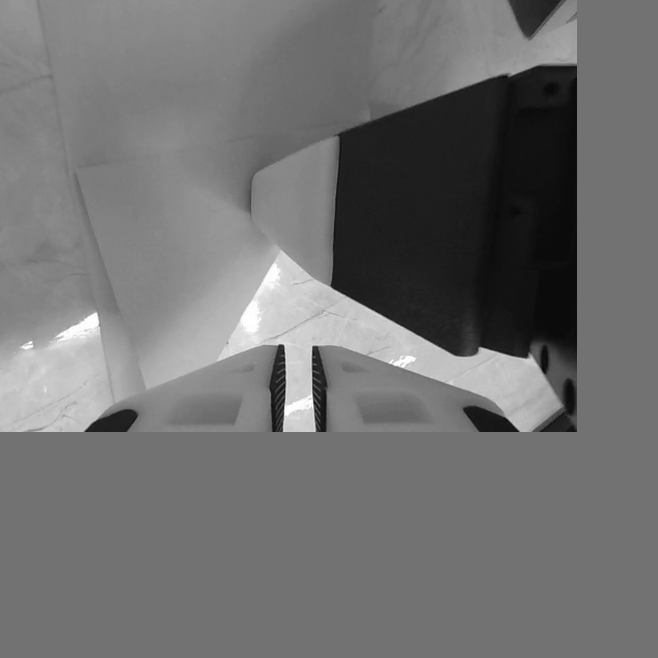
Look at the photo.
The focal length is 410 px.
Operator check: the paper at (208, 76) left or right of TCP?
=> left
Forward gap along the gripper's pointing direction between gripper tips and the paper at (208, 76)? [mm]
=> 47 millimetres
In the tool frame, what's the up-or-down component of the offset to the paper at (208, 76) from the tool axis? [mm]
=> up 57 millimetres
